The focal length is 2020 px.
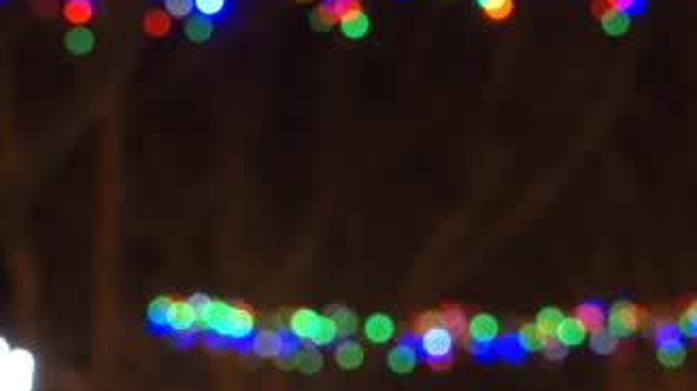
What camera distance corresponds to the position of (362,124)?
18507 mm

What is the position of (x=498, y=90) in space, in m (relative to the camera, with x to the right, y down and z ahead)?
(1.27, -0.89, 17.12)

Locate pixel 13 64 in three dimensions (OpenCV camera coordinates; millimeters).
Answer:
(-2533, -988, 15390)

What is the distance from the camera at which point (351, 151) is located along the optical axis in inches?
726

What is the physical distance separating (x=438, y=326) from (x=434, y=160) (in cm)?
375

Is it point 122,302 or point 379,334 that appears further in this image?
point 379,334

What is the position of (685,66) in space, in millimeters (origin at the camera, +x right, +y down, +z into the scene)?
(3331, -1272, 19944)

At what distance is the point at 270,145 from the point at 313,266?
2894mm

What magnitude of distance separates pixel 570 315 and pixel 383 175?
4.83m

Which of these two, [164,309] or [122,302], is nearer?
[122,302]

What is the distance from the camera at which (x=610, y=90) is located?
16.9 metres

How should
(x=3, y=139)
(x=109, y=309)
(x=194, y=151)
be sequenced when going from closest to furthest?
1. (x=3, y=139)
2. (x=109, y=309)
3. (x=194, y=151)

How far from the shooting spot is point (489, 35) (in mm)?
18294

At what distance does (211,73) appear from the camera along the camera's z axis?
1905 centimetres

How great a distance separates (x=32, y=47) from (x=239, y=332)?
527cm

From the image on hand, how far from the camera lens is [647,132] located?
22.0 meters

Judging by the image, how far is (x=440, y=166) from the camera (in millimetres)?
21886

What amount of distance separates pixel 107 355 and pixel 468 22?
446cm

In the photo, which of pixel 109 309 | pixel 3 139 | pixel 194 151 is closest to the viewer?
pixel 3 139

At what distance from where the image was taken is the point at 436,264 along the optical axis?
1863 centimetres

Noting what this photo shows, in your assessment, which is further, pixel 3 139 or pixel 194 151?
pixel 194 151

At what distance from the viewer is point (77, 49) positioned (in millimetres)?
15663

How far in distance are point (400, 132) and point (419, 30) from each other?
1003 millimetres
